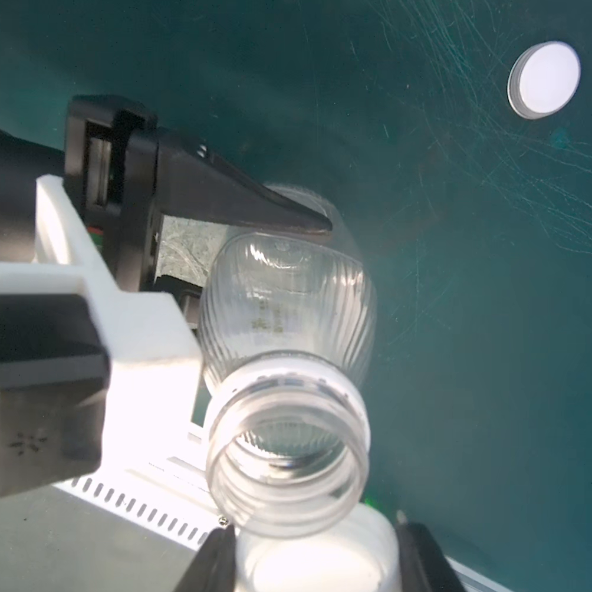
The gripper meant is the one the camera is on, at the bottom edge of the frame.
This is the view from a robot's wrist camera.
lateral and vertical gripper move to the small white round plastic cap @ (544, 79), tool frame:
15 cm to the right, 11 cm up
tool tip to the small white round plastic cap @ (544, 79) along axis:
23 cm
